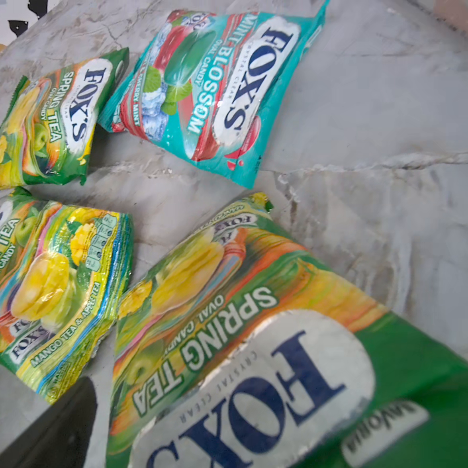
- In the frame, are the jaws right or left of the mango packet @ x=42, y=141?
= right
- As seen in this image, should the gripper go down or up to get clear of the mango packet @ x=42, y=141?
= down
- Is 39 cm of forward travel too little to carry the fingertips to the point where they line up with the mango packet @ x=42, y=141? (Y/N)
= N
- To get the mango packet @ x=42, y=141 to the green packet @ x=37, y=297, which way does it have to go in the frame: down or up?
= down
